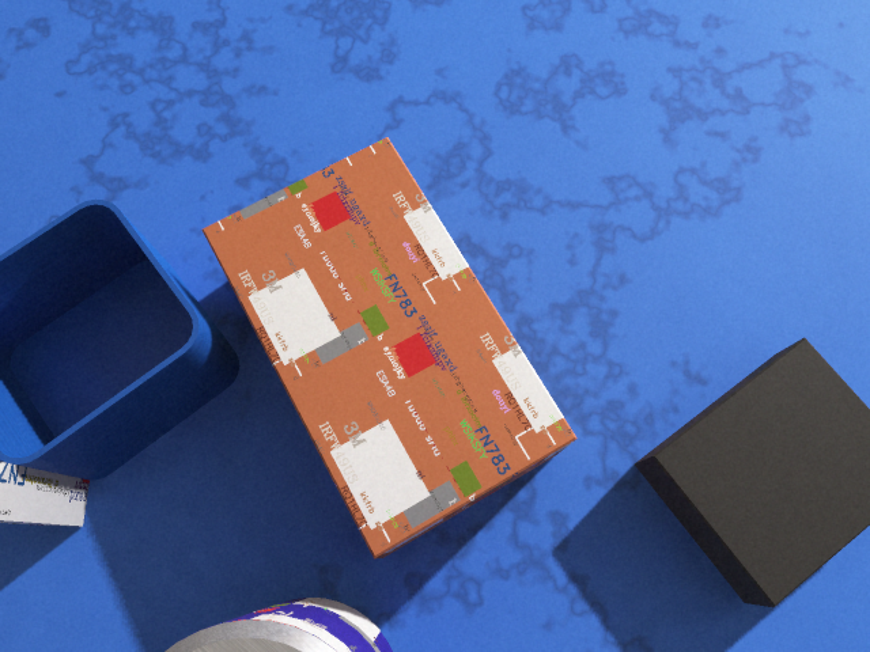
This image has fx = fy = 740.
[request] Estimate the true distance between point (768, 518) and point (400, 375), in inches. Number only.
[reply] 5.9
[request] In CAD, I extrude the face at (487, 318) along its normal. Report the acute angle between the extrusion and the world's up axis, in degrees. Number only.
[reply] 0
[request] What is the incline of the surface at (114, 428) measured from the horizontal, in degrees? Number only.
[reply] 90
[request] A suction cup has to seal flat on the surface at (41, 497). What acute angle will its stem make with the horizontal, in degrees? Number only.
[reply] 0
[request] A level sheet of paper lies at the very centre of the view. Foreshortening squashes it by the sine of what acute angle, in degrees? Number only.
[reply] 73
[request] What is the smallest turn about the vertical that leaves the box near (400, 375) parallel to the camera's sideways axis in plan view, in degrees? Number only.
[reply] 60
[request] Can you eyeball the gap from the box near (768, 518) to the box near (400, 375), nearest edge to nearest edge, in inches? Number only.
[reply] 1.3
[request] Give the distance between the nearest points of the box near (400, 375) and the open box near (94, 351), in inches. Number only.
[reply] 0.6
